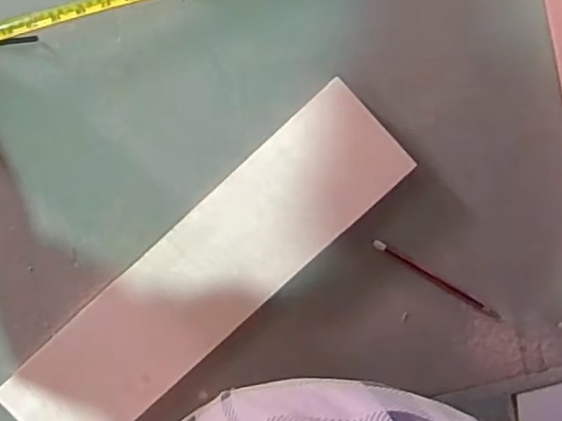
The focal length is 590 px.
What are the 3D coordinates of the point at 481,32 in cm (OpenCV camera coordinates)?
(20.0, -18.0, 63.9)

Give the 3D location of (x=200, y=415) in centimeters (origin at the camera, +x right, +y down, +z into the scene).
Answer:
(-6.5, 16.6, 47.0)

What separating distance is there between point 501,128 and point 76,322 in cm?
48.7

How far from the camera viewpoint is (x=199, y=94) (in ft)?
2.007

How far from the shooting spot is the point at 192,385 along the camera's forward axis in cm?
62.3

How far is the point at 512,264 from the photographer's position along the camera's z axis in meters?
0.672

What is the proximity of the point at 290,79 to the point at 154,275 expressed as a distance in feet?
0.802

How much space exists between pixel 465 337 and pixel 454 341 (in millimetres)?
13

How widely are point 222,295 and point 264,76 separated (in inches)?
9.08

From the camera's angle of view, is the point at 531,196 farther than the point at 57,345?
Yes

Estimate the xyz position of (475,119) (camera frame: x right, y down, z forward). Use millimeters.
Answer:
(198, -93, 645)

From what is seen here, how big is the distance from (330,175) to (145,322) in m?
0.245

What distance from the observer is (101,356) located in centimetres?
60.3

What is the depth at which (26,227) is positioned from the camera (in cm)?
59.8

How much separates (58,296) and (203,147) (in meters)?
0.219

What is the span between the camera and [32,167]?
58.6 centimetres

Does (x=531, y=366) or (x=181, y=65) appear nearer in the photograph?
(x=181, y=65)

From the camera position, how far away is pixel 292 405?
44.1 cm

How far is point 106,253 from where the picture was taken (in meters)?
0.602

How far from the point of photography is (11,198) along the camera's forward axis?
0.594 meters
